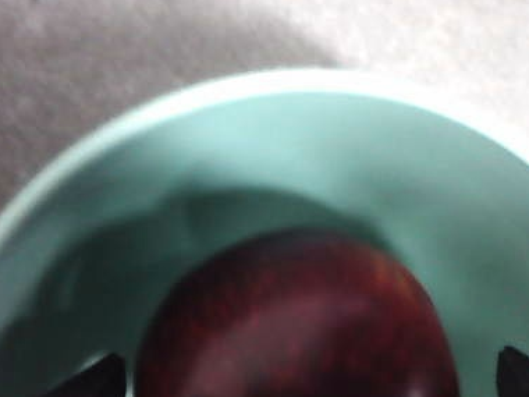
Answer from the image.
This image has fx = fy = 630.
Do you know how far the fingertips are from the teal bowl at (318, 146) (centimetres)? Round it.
Distance is 4 centimeters.
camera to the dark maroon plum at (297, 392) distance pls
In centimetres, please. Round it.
It's roughly 10 centimeters from the lens.
